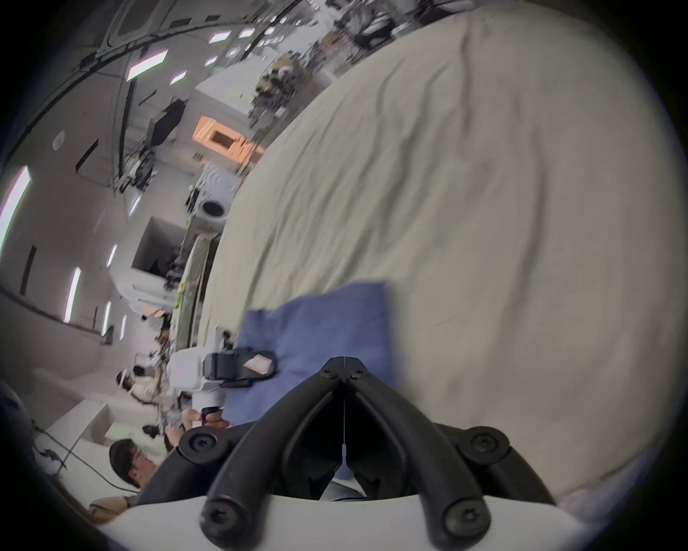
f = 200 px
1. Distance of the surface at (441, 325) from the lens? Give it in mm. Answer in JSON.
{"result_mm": 142}
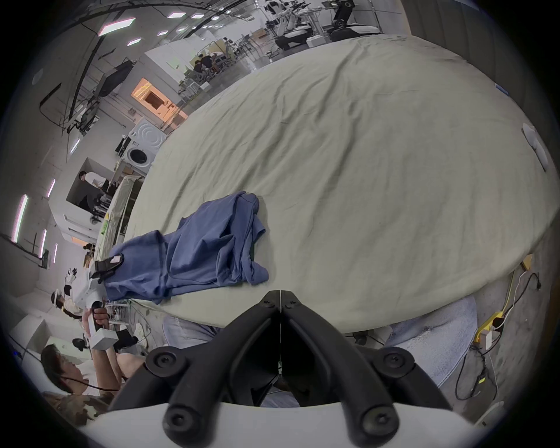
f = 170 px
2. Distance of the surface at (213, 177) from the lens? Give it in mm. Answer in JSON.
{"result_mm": 364}
